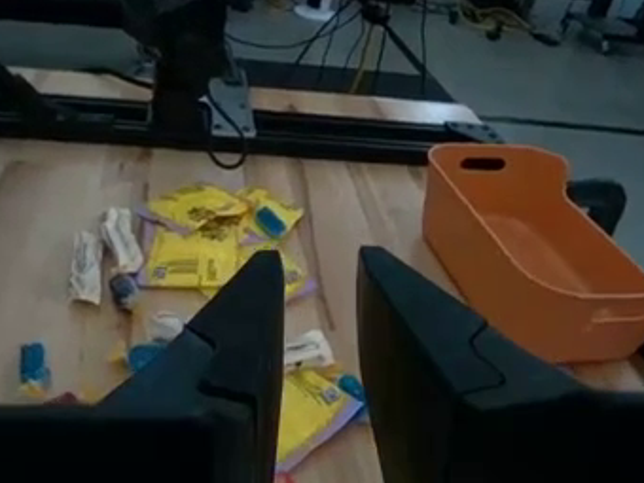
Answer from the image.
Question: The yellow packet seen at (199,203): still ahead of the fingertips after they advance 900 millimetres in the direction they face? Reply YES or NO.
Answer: NO

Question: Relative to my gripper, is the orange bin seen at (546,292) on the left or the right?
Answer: That's right.

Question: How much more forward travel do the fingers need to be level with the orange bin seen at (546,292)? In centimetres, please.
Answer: 25.3 centimetres in the pointing direction.

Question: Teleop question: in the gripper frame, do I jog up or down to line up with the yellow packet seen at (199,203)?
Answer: You'd move down.

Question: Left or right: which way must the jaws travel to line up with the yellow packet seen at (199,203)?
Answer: Left.

